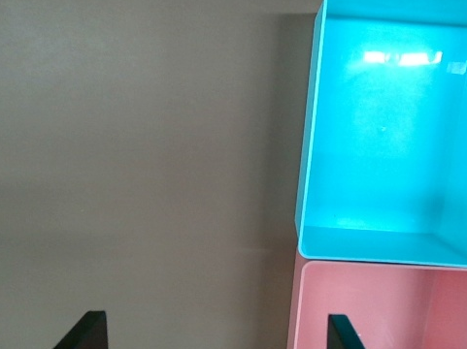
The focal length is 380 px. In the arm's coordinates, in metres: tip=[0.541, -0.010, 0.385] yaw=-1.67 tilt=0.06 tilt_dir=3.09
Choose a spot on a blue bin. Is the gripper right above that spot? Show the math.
Blue bin: at (306, 174)
Spot straight below the gripper: (234, 179)
Error right in the image ≈ 0.087 m
Error up in the image ≈ 0.021 m
Image right, in the arm's axes = (cos(yaw), sin(yaw)) = (cos(-1.67), sin(-1.67)) = (-0.099, -0.995)
Image up, in the arm's axes = (-sin(yaw), cos(yaw)) = (0.995, -0.099)
Move = error right × image right + error up × image up = 0.087 × (-0.099, -0.995) + 0.021 × (0.995, -0.099) = (0.012, -0.089) m
New position = tip + move = (0.541, -0.010) + (0.012, -0.089) = (0.553, -0.099) m
Length of the move = √(0.012² + (-0.089)²) = 0.090 m
Lined up (within 0.02 m)? 0.090 ≥ 0.02, so no
